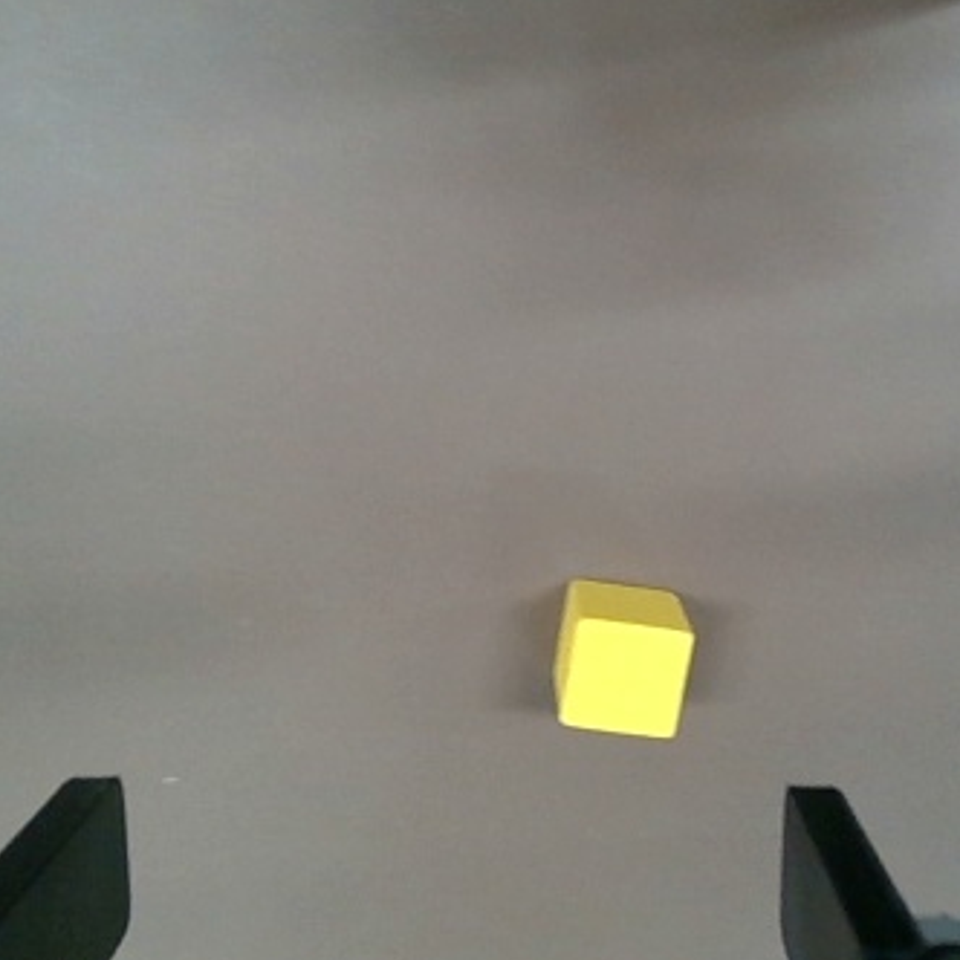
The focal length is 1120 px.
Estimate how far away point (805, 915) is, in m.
0.135
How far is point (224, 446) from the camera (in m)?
0.495
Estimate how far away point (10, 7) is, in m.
0.452
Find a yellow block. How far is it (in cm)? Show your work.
Location: (626, 640)
Opposite edges: (615, 729), (632, 589)
Size in pixels = sqrt((632 - 615)**2 + (729 - 589)**2) = 141 px
Real size ~ 6.2 cm
Depth = focal length * real size / size in pixels = 1120 * 6.2 / 141 = 49.2 cm
